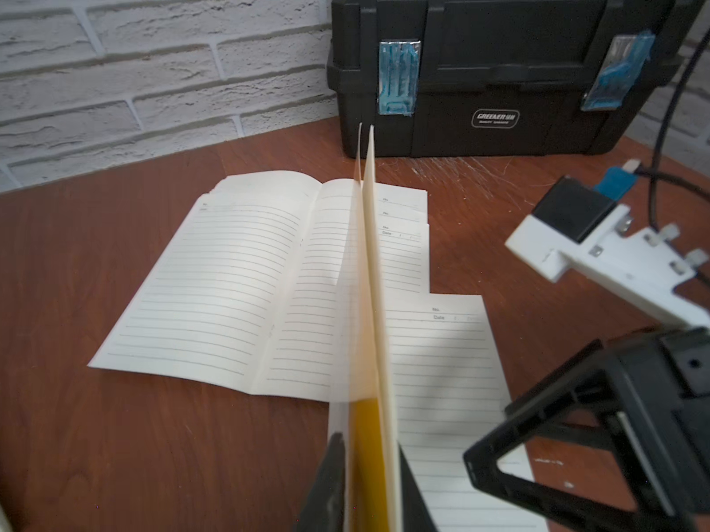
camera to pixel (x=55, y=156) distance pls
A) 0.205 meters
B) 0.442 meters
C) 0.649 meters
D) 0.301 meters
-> B) 0.442 meters
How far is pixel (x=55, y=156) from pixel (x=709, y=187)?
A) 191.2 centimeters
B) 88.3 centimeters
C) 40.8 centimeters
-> B) 88.3 centimeters
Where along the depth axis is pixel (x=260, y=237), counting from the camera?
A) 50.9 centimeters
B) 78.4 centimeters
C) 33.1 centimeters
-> C) 33.1 centimeters
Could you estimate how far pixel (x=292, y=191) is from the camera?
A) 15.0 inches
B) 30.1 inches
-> A) 15.0 inches
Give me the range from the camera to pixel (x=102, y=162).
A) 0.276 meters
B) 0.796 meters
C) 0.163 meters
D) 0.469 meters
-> D) 0.469 meters
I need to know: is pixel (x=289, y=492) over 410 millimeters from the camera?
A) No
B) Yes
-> A) No
